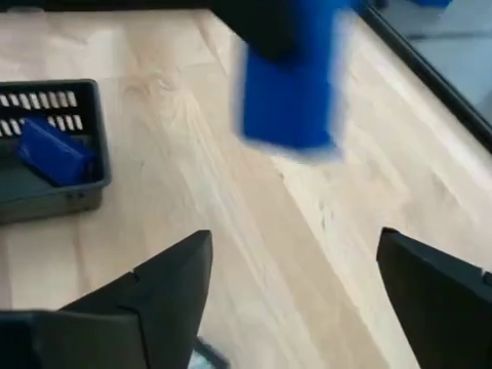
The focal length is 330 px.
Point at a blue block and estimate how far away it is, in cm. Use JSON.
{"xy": [56, 154], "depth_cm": 25.3}
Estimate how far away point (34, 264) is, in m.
0.226
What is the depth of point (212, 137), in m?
0.328
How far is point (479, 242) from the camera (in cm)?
34.1
